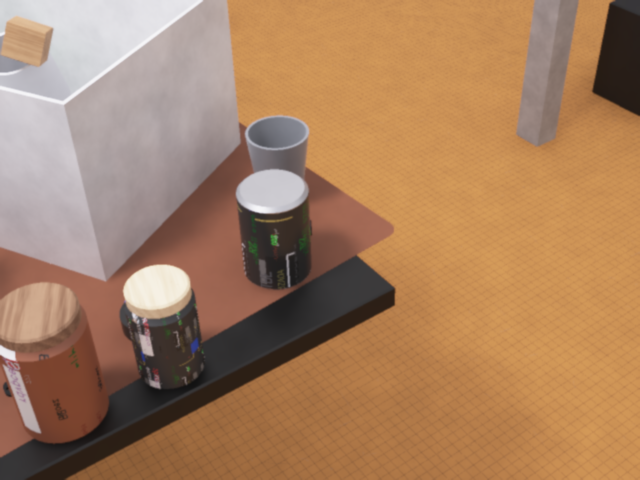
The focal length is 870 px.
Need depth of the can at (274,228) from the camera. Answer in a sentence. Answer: Seen from the camera, the can at (274,228) lies at a depth of 872 mm.
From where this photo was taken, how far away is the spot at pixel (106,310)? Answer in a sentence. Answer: The camera sees the spot at pixel (106,310) at a depth of 911 mm.
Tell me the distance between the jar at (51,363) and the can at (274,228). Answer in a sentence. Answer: distance from the jar at (51,363) to the can at (274,228) is roughly 262 mm
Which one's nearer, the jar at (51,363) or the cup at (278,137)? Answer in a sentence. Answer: From the camera's viewpoint, the closer of the jar at (51,363) and the cup at (278,137) is the jar.
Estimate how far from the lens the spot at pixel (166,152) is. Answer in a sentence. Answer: The spot at pixel (166,152) is at a depth of 993 mm.
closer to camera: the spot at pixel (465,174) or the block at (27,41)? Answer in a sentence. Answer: Of the spot at pixel (465,174) and the block at (27,41), nearest the camera position is the block at (27,41).
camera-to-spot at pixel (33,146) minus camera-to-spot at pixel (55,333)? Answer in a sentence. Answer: The spot at pixel (33,146) sits deeper in the scene than the spot at pixel (55,333), by 161 mm.
